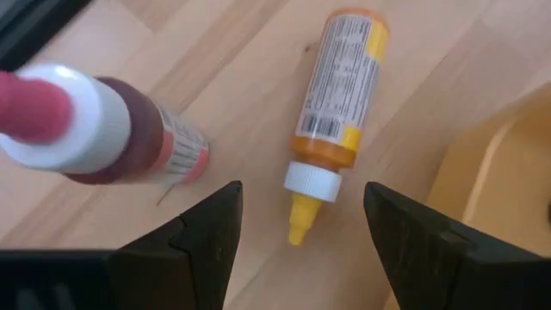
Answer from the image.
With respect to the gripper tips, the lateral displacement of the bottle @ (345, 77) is 2.3 centimeters right.
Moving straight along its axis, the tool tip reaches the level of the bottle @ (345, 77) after 4.2 centimeters.
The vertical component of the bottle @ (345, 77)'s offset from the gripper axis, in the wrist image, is 4.3 centimeters up.
